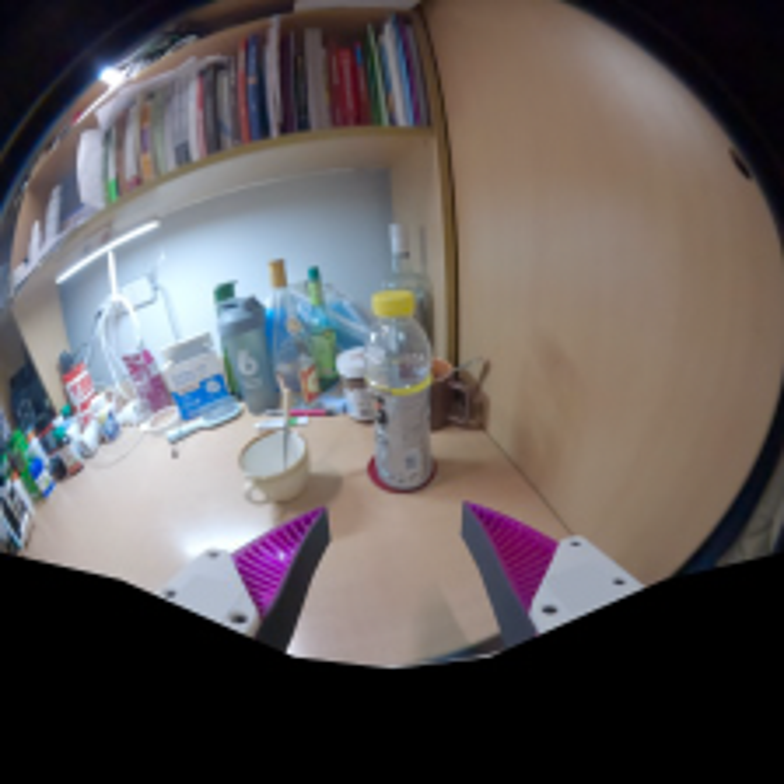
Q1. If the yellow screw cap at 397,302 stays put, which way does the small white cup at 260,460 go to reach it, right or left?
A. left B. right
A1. B

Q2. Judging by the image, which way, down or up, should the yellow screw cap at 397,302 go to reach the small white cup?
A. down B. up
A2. A

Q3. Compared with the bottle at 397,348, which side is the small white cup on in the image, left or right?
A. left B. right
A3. A

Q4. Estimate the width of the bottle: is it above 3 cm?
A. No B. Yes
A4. B

